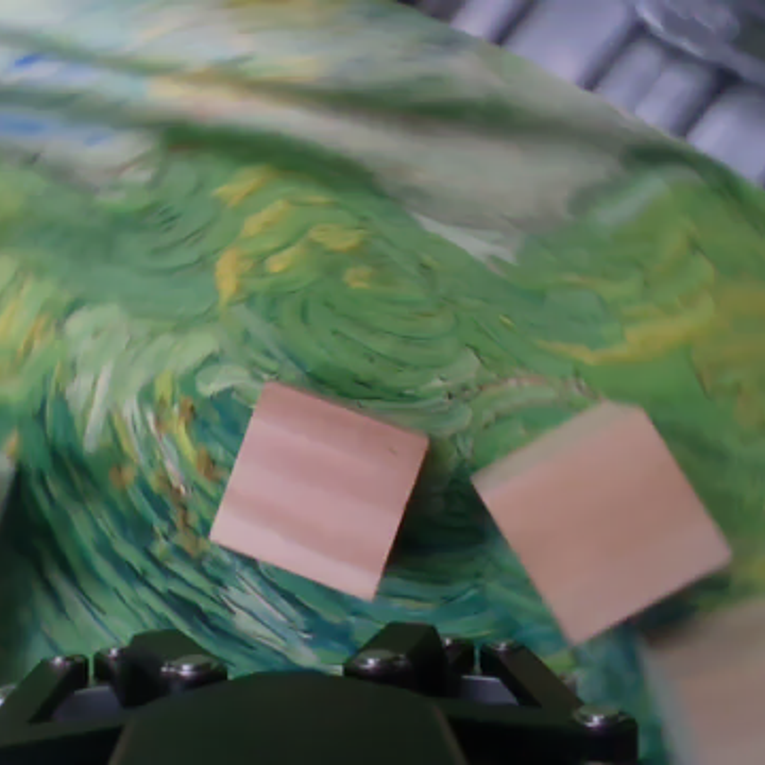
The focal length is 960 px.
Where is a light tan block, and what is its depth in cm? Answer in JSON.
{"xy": [326, 466], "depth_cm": 32.8}
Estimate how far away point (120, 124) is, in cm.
38.9
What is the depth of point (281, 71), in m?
0.382
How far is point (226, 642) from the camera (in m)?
0.391
